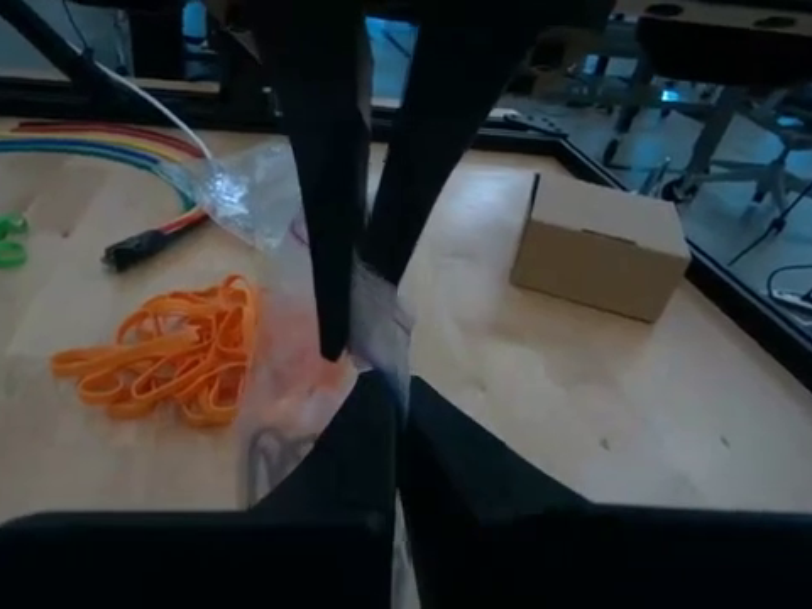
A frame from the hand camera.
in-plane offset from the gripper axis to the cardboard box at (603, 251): 16.8 centimeters right, 3.8 centimeters down
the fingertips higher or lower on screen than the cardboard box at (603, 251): lower
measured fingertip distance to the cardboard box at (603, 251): 31.0 centimeters
